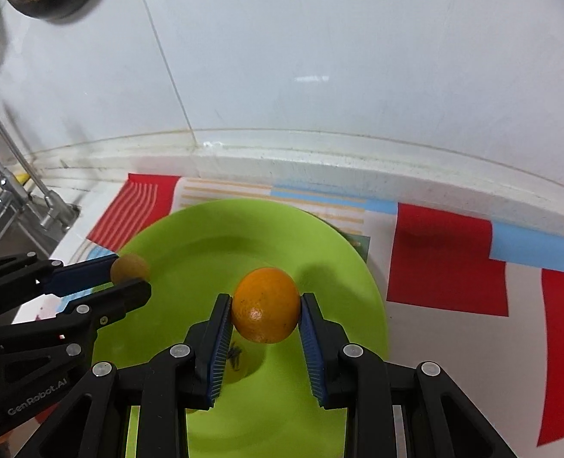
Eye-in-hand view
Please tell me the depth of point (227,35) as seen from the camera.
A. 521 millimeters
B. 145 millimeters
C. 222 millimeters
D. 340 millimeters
B. 145 millimeters
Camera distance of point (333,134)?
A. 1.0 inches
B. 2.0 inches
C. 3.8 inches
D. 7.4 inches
D. 7.4 inches
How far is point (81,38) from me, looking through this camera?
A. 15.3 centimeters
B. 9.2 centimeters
A. 15.3 centimeters
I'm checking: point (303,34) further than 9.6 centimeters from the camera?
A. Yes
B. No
A. Yes
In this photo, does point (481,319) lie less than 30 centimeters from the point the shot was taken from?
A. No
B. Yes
B. Yes
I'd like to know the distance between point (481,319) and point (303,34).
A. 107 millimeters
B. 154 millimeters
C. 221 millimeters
C. 221 millimeters
